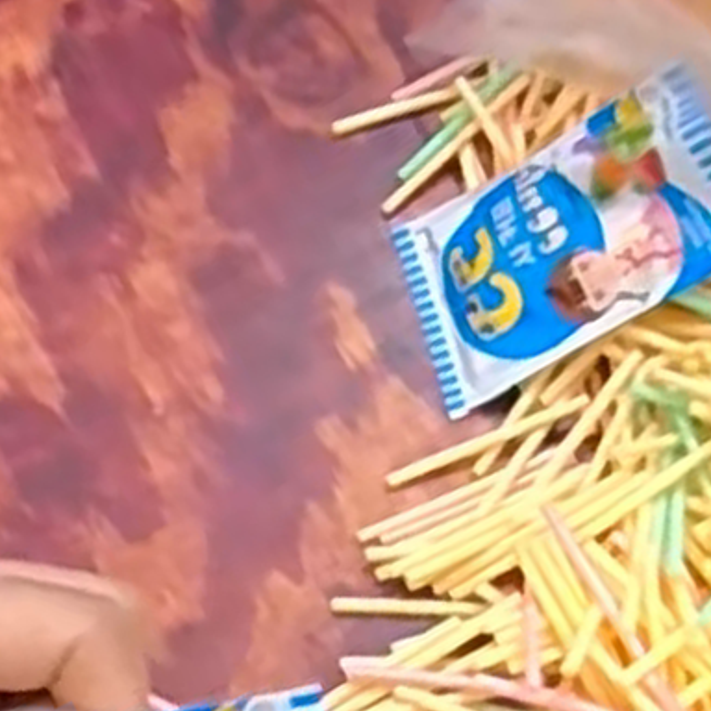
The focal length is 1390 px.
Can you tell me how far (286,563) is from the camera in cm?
39.4

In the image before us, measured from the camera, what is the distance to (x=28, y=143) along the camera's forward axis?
459mm

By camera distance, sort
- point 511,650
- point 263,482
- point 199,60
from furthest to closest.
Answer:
point 199,60, point 263,482, point 511,650

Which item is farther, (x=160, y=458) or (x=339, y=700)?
(x=160, y=458)

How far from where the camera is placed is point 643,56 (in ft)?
1.316

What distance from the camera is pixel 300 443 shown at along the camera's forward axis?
41.3 centimetres

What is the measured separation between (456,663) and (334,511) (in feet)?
0.189

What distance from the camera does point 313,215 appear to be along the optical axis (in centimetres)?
44.5

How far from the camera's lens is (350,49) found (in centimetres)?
47.4

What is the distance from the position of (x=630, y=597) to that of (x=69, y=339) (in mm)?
186

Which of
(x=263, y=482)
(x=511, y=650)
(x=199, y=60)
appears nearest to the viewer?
(x=511, y=650)

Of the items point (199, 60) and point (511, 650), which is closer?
point (511, 650)

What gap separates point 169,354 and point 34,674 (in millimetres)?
171

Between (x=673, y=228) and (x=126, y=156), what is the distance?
0.176m

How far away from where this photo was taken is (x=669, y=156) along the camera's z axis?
15.25 inches

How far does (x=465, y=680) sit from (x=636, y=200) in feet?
0.462

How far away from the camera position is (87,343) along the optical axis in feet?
1.399

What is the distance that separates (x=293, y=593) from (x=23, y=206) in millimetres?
155

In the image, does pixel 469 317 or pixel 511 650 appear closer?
pixel 511 650

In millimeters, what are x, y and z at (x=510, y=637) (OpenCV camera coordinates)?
(42, 76, 372)

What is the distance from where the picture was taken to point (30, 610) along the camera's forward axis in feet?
0.859

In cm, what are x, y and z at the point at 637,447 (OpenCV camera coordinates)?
(7.8, 2.6, 38.8)

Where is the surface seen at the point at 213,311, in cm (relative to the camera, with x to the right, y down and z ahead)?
(-4.4, -1.3, 43.4)
